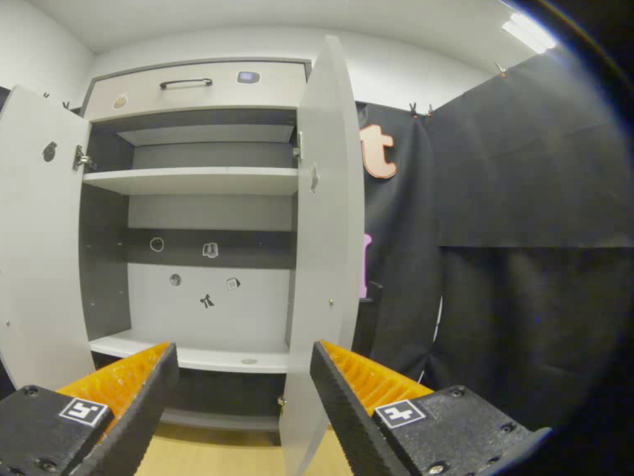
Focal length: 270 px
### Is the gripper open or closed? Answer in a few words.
It is open.

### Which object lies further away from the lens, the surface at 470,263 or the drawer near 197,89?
surface at 470,263

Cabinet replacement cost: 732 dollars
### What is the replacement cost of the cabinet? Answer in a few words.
732 dollars

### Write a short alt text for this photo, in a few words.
Robot gripper facing an open, empty cabinet

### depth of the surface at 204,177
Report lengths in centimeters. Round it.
42

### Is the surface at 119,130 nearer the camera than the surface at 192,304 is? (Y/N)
Y

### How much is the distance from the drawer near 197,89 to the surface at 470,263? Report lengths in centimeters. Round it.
88

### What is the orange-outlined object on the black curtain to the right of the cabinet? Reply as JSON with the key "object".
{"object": "letter t"}

